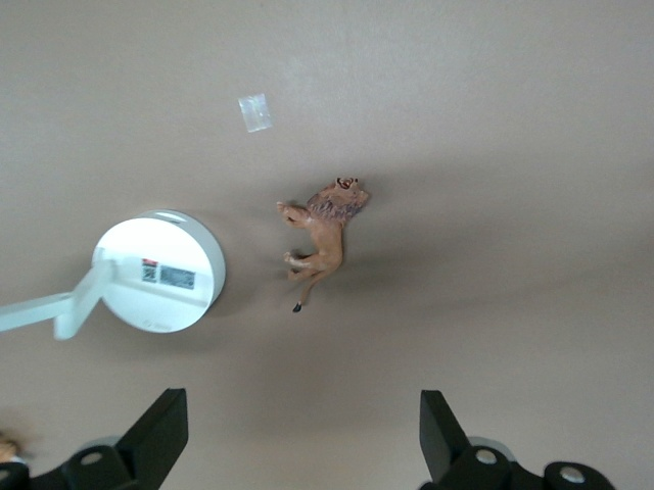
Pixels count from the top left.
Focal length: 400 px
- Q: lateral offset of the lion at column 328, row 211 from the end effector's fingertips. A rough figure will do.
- 8 mm right
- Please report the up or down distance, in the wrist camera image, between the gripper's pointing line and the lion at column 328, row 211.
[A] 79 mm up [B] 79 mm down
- A
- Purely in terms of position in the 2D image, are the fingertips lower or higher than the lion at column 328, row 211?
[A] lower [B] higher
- A
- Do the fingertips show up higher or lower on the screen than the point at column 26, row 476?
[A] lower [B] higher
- B
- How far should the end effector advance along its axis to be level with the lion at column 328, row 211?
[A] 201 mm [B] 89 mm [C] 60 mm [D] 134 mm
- A
